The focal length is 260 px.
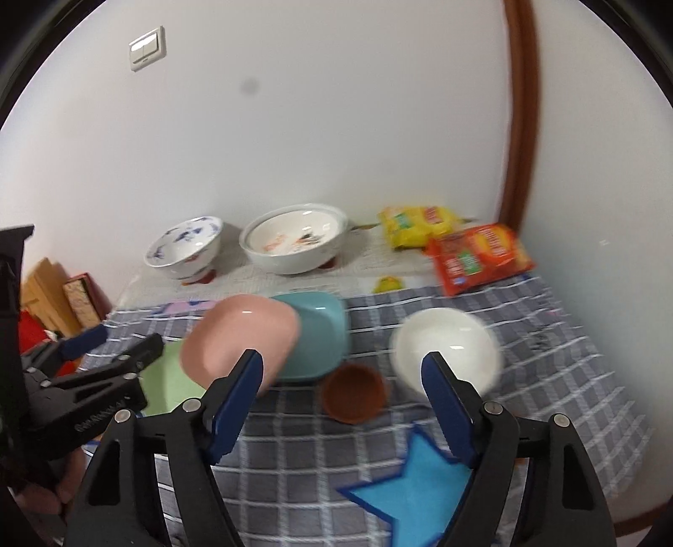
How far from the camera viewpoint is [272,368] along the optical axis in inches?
9.86

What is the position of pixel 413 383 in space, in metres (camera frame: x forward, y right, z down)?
(0.228, 0.068, 0.092)

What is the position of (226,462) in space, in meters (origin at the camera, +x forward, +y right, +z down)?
(0.217, -0.127, 0.193)

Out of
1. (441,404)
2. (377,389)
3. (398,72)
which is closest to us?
(441,404)

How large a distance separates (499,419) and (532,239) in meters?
0.651

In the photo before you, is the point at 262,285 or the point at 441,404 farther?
the point at 262,285

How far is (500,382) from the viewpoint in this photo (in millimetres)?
258

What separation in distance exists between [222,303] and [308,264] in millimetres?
154

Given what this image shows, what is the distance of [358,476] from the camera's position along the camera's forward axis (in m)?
0.207

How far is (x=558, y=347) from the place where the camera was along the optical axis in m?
0.267

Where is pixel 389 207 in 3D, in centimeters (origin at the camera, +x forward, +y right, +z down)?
(51.9, 10.0, -16.7)

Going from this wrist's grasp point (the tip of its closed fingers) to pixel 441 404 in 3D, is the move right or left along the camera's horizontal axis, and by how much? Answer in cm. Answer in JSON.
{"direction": "right", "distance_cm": 3.7}

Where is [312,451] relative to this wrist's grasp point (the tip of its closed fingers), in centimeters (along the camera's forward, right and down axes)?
(10.1, -3.1, 13.5)

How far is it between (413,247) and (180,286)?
0.484 metres

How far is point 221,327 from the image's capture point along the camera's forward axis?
0.320m

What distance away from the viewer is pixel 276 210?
1.721 ft

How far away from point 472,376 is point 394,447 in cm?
11.5

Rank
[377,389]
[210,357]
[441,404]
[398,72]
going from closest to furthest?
1. [441,404]
2. [377,389]
3. [210,357]
4. [398,72]

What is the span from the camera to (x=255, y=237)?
48.5cm

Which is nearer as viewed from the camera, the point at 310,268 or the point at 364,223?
the point at 310,268

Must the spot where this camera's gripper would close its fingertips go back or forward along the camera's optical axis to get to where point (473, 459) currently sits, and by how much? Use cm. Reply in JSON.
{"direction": "back", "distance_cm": 7.4}

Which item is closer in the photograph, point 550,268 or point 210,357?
point 210,357

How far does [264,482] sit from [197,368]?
0.156 m

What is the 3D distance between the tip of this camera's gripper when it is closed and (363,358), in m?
0.198

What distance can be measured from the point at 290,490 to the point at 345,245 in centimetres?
43.4

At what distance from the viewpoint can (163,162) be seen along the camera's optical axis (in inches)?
16.74

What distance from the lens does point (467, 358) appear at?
27.0 centimetres
